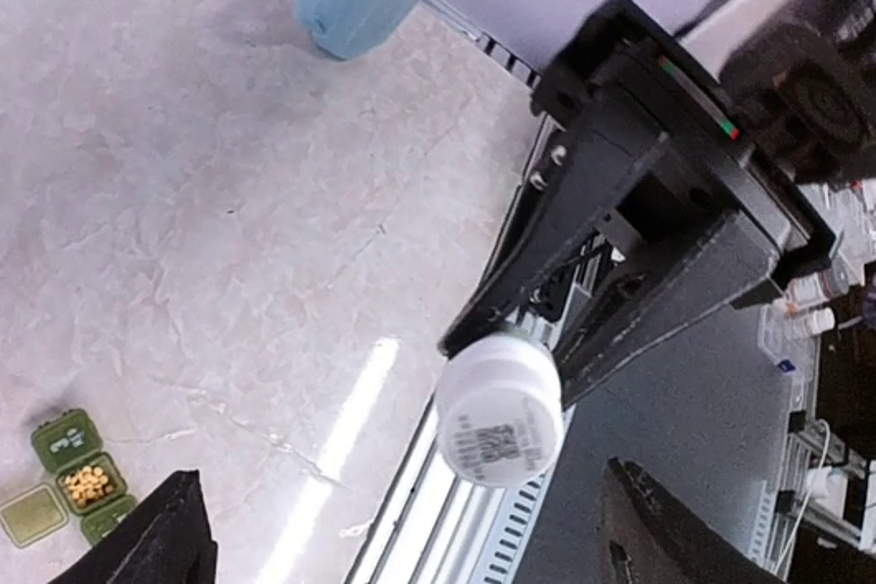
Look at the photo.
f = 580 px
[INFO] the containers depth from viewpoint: 29 cm.
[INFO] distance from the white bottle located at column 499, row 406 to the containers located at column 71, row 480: 32 cm.
